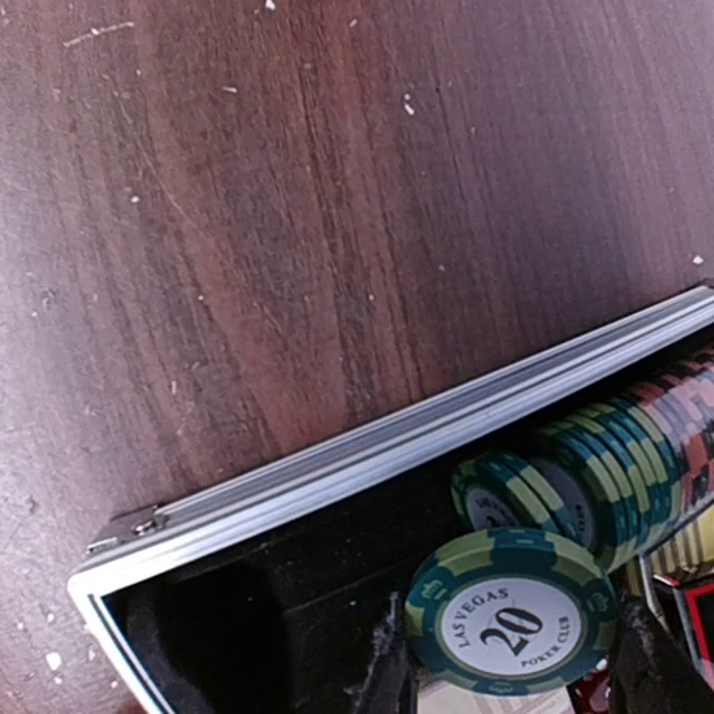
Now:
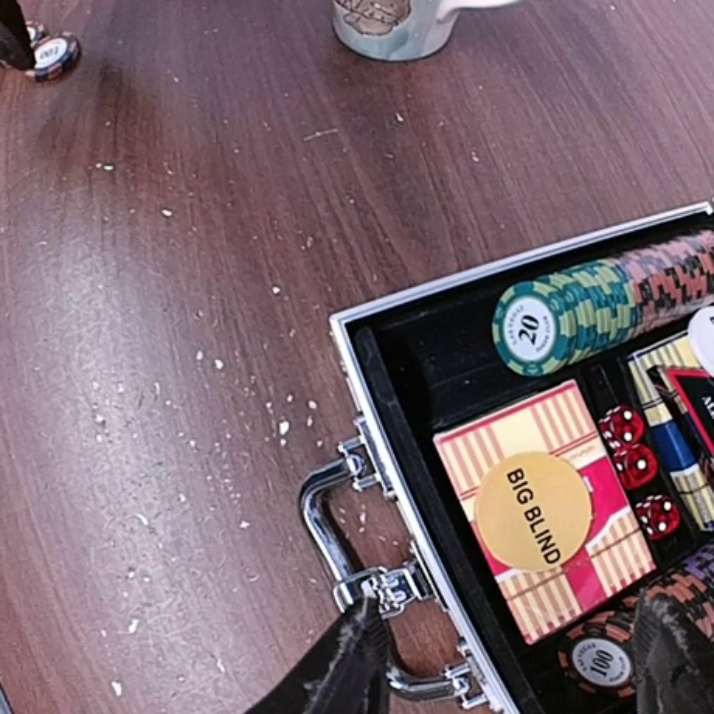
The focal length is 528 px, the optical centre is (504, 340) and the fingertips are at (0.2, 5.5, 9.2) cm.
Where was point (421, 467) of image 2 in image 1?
out of view
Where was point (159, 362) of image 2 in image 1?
out of view
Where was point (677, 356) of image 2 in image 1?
[697, 546]
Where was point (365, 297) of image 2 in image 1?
[157, 431]
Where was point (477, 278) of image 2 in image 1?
[381, 480]
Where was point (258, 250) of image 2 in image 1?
out of view
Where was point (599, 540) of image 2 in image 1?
out of view
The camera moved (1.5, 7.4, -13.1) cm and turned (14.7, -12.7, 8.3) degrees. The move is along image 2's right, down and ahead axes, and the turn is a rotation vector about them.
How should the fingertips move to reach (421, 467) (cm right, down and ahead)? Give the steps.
Same point in image 1: out of view, so can't triangulate
Depth ≈ 17.9 cm
Right of the camera = (x - centre x) × depth / focal length = (421 - 504) × 17.9 / 528 = -2.8 cm
Down from the camera = (y - centre y) × depth / focal length = (467 - 340) × 17.9 / 528 = 4.3 cm
Offset = (right, down, depth) - fingertips = (-2.8, 4.3, 17.9) - (0.2, 5.5, 9.2) = (-3.0, -1.2, 8.7) cm
Between the fingers? no
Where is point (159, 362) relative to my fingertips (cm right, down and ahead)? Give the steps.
Same point in image 1: out of view, so can't triangulate
Depth ≈ 19.5 cm
Right of the camera ≈ -15.0 cm
Down from the camera ≈ 0.9 cm
Offset = (right, down, depth) - fingertips = (-15.0, 0.9, 19.5) - (0.2, 5.5, 9.2) = (-15.2, -4.6, 10.3) cm
Between the fingers? no
